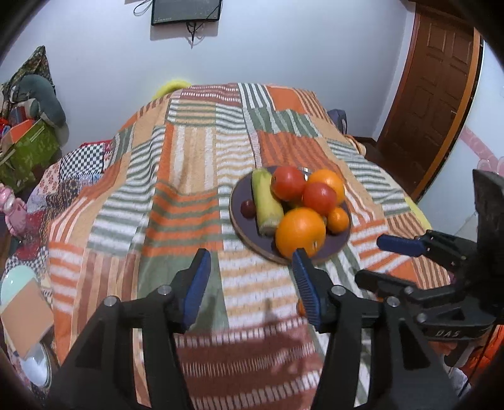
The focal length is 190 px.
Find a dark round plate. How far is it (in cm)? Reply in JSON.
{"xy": [339, 243], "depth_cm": 25.8}
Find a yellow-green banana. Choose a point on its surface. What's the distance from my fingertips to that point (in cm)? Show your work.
Where the fingertips would meet: pixel (252, 254), depth ≈ 13.1 cm
Yellow-green banana: pixel (266, 202), depth ≈ 26.7 cm
Forward = object depth - fingertip depth = 26.7 - 13.1 = 13.6 cm
Right of the fingertips ≈ 1.9 cm
Down from the fingertips ≈ -3.7 cm
Straight-line distance = √(forward² + right² + down²) = √(13.6² + 1.9² + (-3.7)²) = 14.2 cm
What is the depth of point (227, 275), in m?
0.223
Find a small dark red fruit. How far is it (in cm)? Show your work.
Pixel: (248, 208)
Edge pixels: (248, 199), (248, 218)
Span in the image = 218 - 199 = 19 px
True span ≈ 2.8 cm
Depth = focal length · true span / span in the image = 190 · 2.8 / 19 = 28.0 cm
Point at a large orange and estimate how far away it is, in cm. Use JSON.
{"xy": [300, 232], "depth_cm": 20.9}
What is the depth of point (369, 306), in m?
0.065
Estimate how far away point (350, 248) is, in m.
0.256
